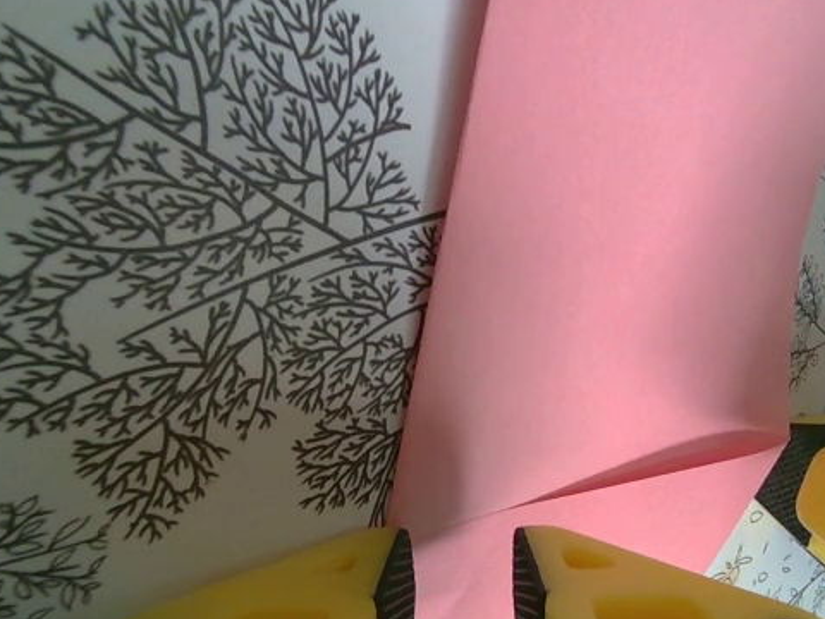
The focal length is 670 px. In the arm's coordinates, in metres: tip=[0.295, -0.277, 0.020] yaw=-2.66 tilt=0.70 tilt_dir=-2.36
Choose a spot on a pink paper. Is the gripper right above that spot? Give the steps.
Pink paper: at (669, 50)
Spot straight below the gripper: (440, 540)
Gap right in the image: about 0.044 m
Gap up in the image: about 0.069 m
Image right, in the arm's axes = (cos(yaw), sin(yaw)) = (cos(-2.66), sin(-2.66)) = (-0.886, -0.463)
Image up, in the arm's axes = (-sin(yaw), cos(yaw)) = (0.463, -0.886)
Move = gap right * image right + gap up * image up = 0.044 * (-0.886, -0.463) + 0.069 * (0.463, -0.886) = (-0.007, -0.082) m
New position = tip + move = (0.295, -0.277) + (-0.007, -0.082) = (0.288, -0.359) m
Distance to move = sqrt((-0.007)^2 + (-0.082)^2) = 0.082 m
Lined up (within 0.02 m)? 0.082 >= 0.02, so no
